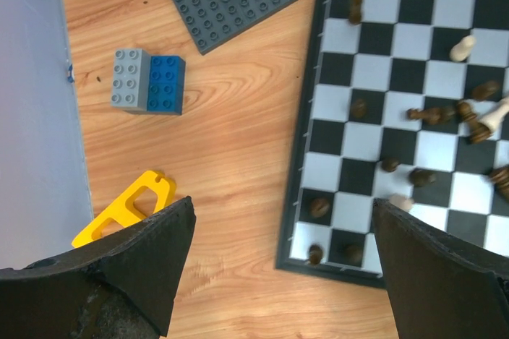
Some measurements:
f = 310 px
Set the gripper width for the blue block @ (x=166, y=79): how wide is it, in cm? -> About 3.7 centimeters
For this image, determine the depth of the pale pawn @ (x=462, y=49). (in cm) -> About 30.3 centimeters
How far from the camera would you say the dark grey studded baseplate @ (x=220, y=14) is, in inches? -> About 13.9 inches
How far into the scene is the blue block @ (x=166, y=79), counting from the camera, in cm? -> About 34.7 centimeters
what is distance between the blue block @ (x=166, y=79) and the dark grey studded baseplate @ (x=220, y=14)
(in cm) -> About 9.6 centimeters
